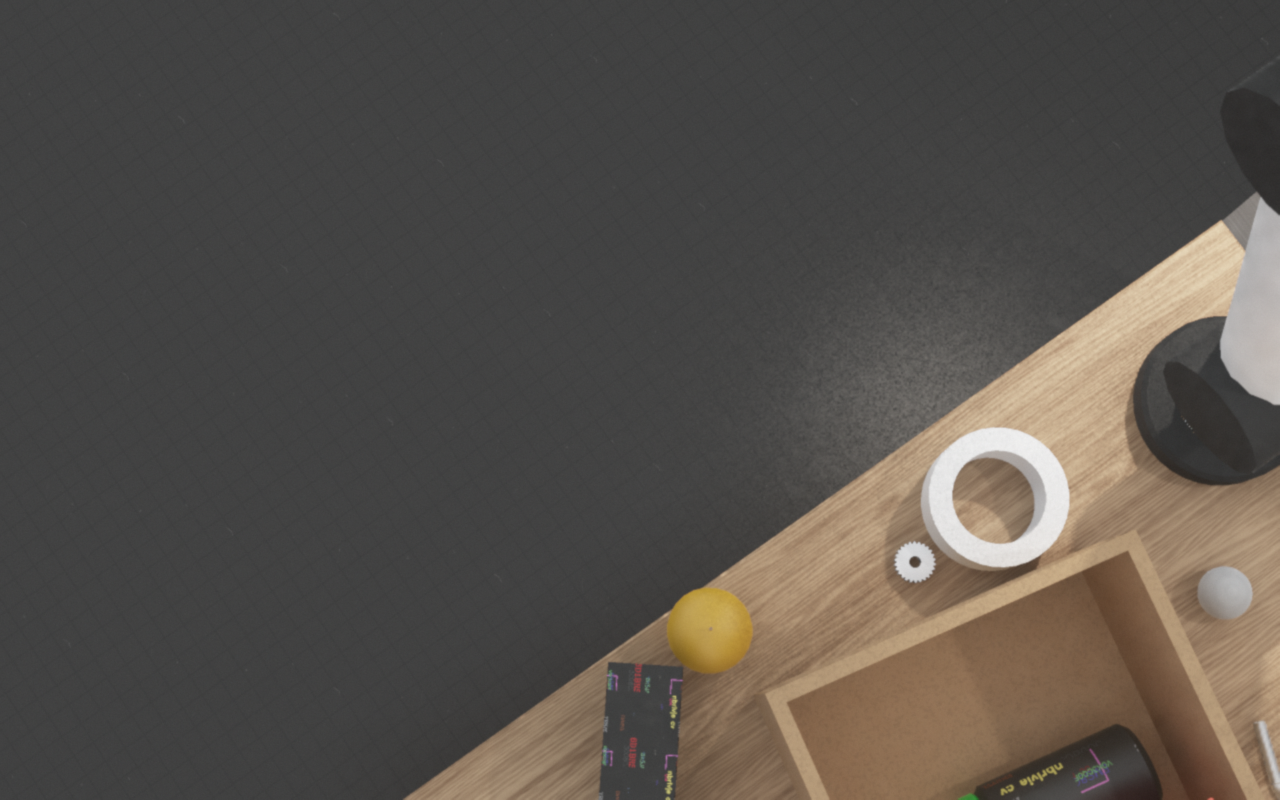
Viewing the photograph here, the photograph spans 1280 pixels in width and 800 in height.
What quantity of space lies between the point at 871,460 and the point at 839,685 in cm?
75.1

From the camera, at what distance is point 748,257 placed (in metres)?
2.349

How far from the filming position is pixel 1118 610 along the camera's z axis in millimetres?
1534

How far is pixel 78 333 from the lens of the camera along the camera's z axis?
2.340 meters

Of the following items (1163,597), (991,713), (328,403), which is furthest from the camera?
(328,403)

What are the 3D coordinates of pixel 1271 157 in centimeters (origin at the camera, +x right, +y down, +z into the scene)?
(36.3, -13.9, 111.8)

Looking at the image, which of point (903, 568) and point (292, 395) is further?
point (292, 395)

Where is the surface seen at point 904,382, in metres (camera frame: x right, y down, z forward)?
(0.316, -0.021, 2.324)

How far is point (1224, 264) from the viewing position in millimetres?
1640

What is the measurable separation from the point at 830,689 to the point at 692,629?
0.136m

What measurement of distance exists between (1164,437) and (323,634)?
1090 millimetres

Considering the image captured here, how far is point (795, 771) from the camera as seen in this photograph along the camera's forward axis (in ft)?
4.786

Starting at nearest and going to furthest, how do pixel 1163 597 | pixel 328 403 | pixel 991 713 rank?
1. pixel 1163 597
2. pixel 991 713
3. pixel 328 403

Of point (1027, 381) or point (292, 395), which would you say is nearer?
point (1027, 381)

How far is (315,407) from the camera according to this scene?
232.4cm

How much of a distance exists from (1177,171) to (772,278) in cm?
51.1

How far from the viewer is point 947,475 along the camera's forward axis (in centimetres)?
156.6

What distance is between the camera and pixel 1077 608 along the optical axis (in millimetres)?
1593

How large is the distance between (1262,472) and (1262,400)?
0.171 m

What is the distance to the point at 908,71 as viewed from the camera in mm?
2384

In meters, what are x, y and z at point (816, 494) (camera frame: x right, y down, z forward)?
(0.209, 0.112, 2.304)

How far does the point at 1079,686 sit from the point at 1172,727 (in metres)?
0.087

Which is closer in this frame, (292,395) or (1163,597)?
(1163,597)
